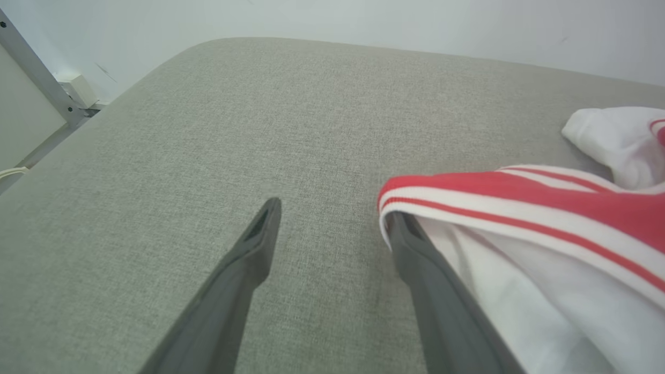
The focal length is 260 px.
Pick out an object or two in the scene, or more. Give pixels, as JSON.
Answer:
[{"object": "striped band", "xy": [523, 207]}]

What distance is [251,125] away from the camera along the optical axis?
0.730 ft

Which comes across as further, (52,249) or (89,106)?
(89,106)

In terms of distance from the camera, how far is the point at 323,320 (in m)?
0.129

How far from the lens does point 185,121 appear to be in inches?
9.13

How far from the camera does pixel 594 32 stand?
0.413 meters

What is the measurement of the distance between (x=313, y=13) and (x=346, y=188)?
0.452m

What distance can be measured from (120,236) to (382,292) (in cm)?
16.7

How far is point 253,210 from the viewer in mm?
168

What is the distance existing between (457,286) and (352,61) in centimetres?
29.1

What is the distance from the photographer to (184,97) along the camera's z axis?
261mm

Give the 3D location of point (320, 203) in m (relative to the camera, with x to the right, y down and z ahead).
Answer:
(-0.008, 0.011, 0.169)

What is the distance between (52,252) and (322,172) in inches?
7.38

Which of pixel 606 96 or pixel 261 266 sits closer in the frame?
pixel 261 266

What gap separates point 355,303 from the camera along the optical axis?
0.435 feet

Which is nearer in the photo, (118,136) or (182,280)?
(182,280)

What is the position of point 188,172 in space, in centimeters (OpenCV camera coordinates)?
(-10.8, -1.1, 19.1)

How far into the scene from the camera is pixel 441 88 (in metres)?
0.258
